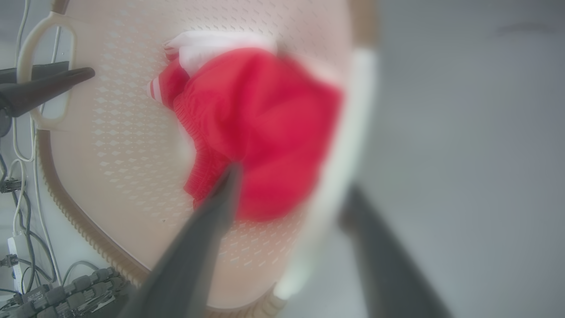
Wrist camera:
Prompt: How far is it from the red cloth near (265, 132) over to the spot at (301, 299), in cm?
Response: 23.6

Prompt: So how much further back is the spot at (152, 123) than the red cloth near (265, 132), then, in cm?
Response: 10.4

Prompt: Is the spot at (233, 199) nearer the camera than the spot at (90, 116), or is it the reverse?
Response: spot at (233, 199)

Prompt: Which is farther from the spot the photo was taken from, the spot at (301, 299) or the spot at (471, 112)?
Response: spot at (301, 299)

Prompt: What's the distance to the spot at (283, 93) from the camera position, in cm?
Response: 20.8

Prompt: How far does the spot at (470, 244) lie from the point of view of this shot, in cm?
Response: 20.6

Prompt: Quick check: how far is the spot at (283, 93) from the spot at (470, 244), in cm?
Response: 23.6

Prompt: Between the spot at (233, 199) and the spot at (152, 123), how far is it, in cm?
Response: 28.4

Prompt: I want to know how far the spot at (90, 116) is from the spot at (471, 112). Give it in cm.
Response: 41.4

